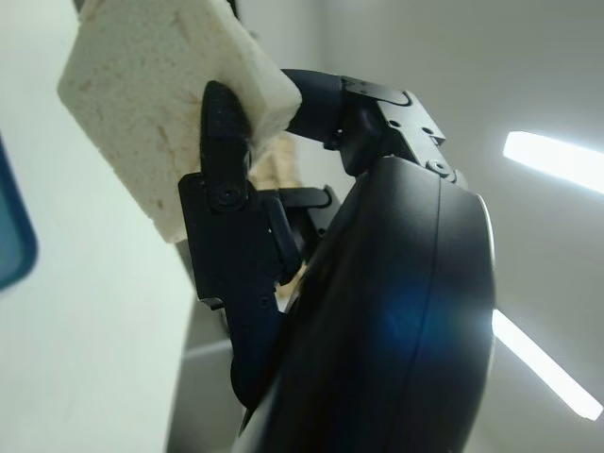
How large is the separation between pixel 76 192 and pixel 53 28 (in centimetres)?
21.1

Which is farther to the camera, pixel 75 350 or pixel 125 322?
pixel 125 322

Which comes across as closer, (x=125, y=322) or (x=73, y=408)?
(x=73, y=408)

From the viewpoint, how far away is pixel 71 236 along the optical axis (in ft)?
1.113

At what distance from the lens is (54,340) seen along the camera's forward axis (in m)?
0.281

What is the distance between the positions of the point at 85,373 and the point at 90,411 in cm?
4.2

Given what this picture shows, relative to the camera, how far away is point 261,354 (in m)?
0.069

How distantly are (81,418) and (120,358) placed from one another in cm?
10.7

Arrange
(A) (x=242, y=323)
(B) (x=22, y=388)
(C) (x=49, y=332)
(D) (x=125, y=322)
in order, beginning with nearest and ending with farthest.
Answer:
(A) (x=242, y=323)
(B) (x=22, y=388)
(C) (x=49, y=332)
(D) (x=125, y=322)

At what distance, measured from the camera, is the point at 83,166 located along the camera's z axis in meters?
0.396

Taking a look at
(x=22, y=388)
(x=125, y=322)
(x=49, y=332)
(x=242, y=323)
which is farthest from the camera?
(x=125, y=322)

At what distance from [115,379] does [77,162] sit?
298 mm

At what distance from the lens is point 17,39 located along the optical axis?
0.283 m

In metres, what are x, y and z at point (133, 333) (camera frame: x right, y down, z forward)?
(-0.258, 0.177, 0.455)

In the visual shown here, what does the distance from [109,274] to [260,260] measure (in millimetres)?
430

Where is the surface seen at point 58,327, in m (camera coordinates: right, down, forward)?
(-0.245, 0.108, 0.292)

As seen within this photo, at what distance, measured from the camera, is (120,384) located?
390 millimetres

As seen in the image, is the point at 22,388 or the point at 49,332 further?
the point at 49,332

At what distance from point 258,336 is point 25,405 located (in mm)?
298

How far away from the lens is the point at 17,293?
247 millimetres

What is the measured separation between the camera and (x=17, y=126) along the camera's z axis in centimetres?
27.5

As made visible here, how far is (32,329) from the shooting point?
25.6cm

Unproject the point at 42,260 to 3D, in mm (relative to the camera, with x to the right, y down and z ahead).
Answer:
(-255, 37, 285)
